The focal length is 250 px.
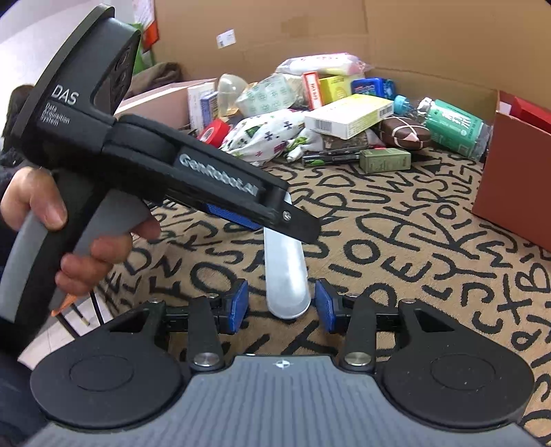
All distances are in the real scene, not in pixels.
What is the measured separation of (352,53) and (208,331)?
47.9cm

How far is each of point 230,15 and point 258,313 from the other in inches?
27.05

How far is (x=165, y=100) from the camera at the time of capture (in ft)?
1.370

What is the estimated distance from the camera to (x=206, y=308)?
0.082 metres

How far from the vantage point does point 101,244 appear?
0.125m

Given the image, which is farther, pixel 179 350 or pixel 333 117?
pixel 333 117

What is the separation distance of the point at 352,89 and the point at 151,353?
16.86 inches

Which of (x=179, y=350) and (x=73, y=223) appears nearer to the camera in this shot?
(x=73, y=223)

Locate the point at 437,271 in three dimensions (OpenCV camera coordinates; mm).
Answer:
(115, 36, 167)

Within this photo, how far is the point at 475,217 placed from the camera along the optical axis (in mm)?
208

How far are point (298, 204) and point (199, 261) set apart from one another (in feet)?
0.362

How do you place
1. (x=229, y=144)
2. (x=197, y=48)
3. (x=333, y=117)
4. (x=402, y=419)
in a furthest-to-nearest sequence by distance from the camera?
(x=197, y=48) > (x=229, y=144) > (x=333, y=117) > (x=402, y=419)

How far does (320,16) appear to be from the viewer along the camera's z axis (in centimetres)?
36.7

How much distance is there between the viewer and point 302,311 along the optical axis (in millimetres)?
151

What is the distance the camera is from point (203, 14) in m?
0.546

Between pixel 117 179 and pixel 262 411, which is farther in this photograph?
pixel 117 179

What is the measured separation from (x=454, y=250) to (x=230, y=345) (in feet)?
0.605

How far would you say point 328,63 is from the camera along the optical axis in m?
0.332

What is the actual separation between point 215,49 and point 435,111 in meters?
0.621

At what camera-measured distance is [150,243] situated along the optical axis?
0.228m

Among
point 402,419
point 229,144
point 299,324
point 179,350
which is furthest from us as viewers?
point 229,144

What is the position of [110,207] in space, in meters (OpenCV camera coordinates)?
(-0.100, -0.009, 0.125)

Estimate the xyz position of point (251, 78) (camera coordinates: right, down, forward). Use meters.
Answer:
(-0.082, -0.365, 0.580)
